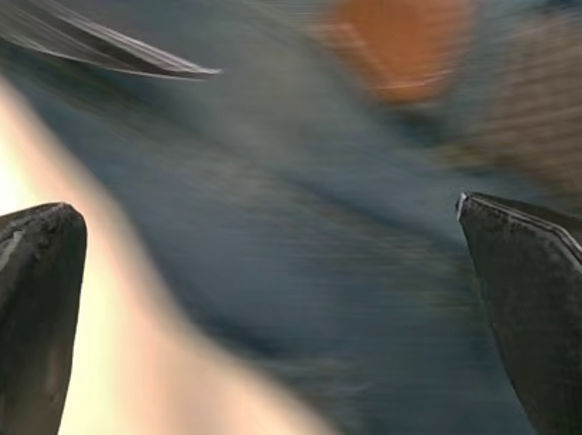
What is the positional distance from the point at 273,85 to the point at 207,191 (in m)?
0.04

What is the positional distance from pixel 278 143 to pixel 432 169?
0.04 m

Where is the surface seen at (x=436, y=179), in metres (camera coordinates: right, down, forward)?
(0.036, -0.010, 0.142)

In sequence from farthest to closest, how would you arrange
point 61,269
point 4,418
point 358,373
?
point 358,373, point 61,269, point 4,418

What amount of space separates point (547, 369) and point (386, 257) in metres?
0.06

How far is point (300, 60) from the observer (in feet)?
0.55

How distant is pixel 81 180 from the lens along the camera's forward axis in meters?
0.17

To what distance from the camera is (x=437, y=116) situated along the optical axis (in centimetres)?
14.5

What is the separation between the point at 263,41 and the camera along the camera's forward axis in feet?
0.56

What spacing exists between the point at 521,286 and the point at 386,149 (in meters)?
0.07

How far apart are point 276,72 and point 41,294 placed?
4.39 inches

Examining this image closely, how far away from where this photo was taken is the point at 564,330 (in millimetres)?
74

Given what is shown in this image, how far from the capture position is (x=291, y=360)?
0.476ft

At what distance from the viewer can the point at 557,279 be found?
0.248ft

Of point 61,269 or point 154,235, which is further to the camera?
point 154,235

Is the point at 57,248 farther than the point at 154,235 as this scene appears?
No

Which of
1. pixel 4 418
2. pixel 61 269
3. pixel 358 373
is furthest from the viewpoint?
pixel 358 373

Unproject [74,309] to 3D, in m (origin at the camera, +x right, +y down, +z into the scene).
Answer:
(-0.037, 0.016, 0.091)

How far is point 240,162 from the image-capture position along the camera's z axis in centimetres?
16.1

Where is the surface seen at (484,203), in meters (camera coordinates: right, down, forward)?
(0.033, -0.003, 0.099)

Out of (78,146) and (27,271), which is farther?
(78,146)

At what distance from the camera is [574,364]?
0.239 feet
